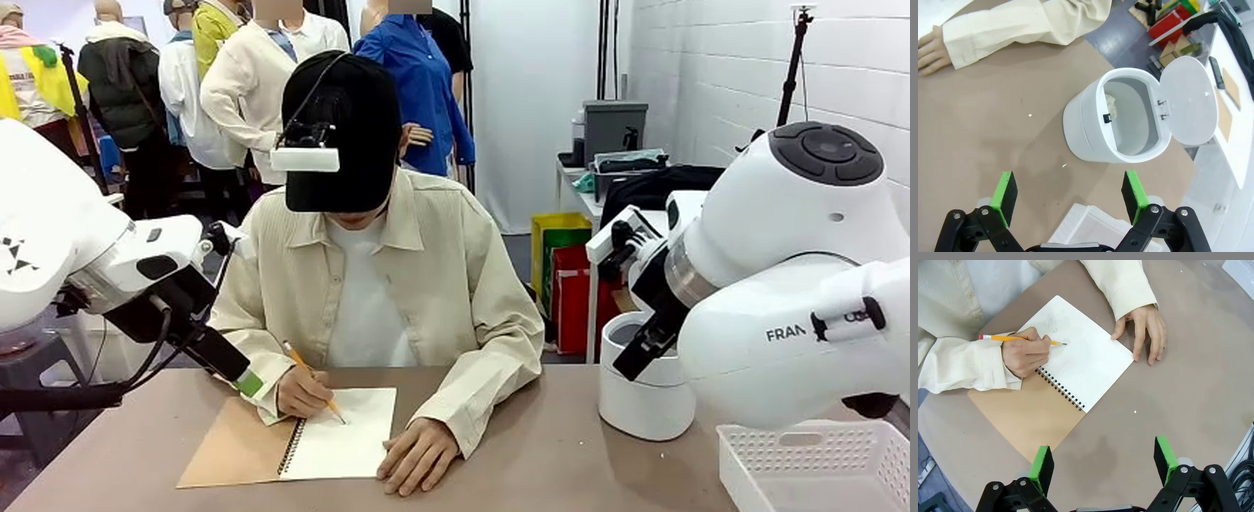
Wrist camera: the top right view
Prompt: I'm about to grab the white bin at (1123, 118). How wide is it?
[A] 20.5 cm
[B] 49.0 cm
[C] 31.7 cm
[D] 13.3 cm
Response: [D]

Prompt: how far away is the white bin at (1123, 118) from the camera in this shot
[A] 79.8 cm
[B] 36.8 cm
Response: [B]

